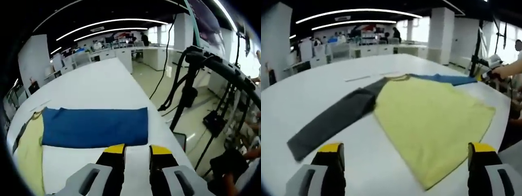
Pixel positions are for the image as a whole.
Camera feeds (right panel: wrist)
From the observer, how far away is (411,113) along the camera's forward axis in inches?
11.03

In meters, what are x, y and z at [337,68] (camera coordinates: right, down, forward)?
(-0.413, -0.223, 0.720)

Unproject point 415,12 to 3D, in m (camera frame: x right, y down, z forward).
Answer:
(1.025, -4.257, 4.024)

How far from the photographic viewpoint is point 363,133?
0.226 m

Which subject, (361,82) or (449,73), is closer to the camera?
(361,82)

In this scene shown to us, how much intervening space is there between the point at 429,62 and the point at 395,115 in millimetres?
740

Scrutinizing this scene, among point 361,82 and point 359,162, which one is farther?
point 361,82

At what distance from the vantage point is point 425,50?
2.894 meters

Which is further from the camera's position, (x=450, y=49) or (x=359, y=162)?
(x=450, y=49)

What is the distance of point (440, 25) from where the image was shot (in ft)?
10.402

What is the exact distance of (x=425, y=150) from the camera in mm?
179

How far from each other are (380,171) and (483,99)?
46.5cm

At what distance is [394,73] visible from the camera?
0.572 m

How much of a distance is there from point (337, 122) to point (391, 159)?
0.168 m

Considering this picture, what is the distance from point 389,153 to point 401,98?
199 millimetres

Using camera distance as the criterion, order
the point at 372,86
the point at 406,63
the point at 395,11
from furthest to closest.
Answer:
the point at 395,11
the point at 406,63
the point at 372,86

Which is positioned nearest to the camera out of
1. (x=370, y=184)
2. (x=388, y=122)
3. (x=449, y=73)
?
(x=370, y=184)

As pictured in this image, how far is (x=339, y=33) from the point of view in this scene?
4.778 m

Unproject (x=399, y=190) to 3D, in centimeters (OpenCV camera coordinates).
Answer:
(0.6, 13.9, 11.6)

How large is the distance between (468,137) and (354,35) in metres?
6.266

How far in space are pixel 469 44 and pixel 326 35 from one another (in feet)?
23.390

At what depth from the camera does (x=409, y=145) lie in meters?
0.193

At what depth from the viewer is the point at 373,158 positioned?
0.564 ft
